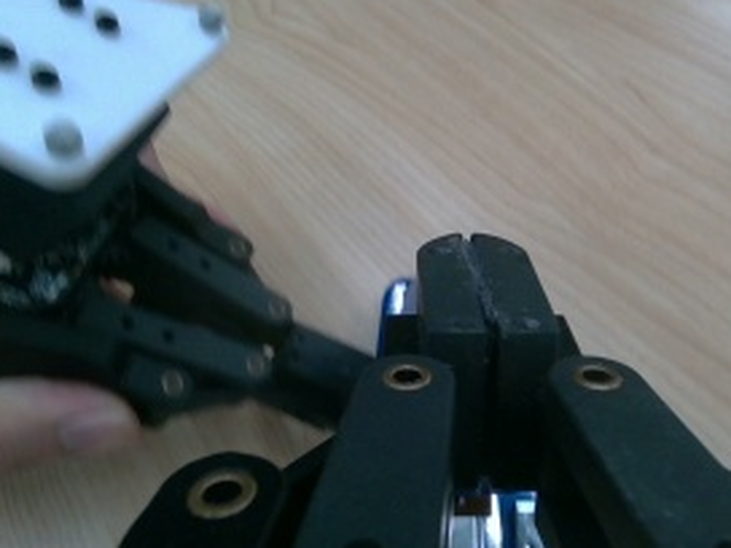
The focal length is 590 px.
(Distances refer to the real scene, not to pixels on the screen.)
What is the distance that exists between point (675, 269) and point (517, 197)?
7.3 centimetres

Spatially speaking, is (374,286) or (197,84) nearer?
(374,286)

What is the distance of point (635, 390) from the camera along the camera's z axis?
6.4 centimetres

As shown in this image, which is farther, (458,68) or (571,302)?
(458,68)

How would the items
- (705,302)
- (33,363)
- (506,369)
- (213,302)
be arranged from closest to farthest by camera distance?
(506,369)
(33,363)
(213,302)
(705,302)

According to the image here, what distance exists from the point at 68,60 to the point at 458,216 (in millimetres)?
175

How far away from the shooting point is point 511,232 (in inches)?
9.63

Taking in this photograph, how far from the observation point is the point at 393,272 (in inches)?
9.47

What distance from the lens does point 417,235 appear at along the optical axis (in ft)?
0.821

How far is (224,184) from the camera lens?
282mm

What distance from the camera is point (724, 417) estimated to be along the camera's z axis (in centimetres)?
18.8

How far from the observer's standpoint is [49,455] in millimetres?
150

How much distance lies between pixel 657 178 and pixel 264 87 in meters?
0.207

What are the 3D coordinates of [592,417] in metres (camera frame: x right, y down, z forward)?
(0.024, 0.015, 0.061)

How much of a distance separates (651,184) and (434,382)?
0.226 m

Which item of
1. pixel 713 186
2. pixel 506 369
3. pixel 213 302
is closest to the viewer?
pixel 506 369

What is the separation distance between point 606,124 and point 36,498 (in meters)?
0.279

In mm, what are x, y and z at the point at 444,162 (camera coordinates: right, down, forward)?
(38, -53, 273)

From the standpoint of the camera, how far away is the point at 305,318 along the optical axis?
0.233 m

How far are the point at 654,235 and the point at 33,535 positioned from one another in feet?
0.820

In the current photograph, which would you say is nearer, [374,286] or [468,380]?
[468,380]

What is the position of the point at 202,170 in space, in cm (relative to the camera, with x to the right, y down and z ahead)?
(-7.8, -5.0, 28.9)

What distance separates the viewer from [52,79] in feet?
0.333
